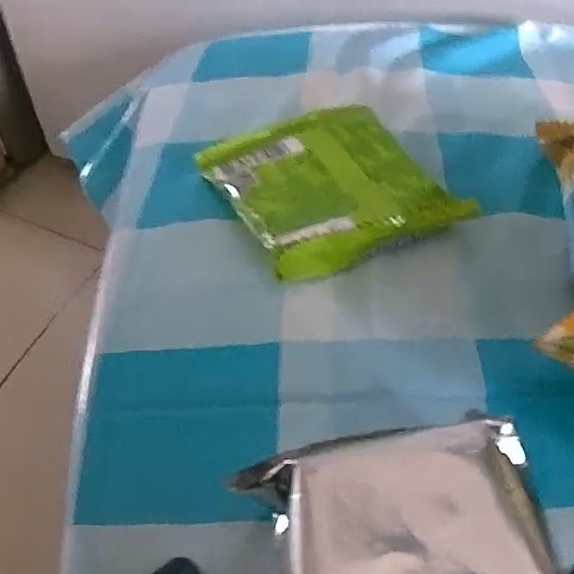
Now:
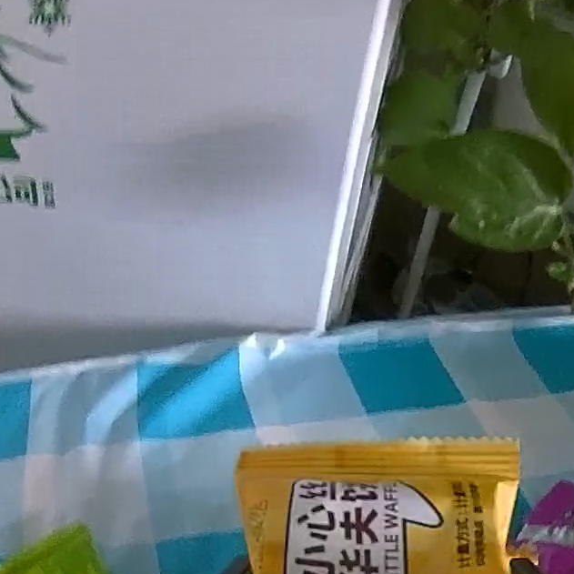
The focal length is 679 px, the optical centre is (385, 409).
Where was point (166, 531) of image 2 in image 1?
[448, 127]
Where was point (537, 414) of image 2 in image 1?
out of view
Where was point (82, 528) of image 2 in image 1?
[365, 109]
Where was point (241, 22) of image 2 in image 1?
out of view
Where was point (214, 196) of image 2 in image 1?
out of view
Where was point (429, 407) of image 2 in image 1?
out of view
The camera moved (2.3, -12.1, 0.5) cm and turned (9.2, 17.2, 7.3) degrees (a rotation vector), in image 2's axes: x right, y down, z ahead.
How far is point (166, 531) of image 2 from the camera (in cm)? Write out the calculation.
Match in image 1: (448, 127)
Lens distortion: too large to triangulate
Depth by eye ≈ 26.5 cm
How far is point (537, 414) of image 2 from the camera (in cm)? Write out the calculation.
Match in image 1: out of view, so can't triangulate
Depth by eye ≈ 36.3 cm
